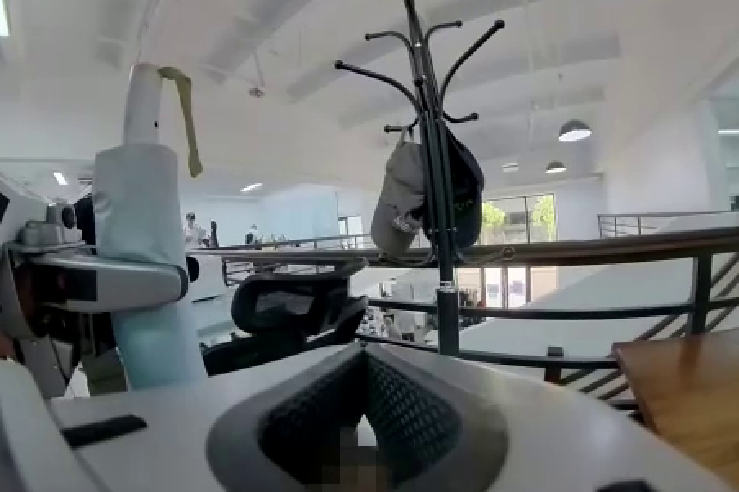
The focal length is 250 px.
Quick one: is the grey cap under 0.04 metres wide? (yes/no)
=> no
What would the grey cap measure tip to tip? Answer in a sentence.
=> The length of the grey cap is about 0.282 metres.
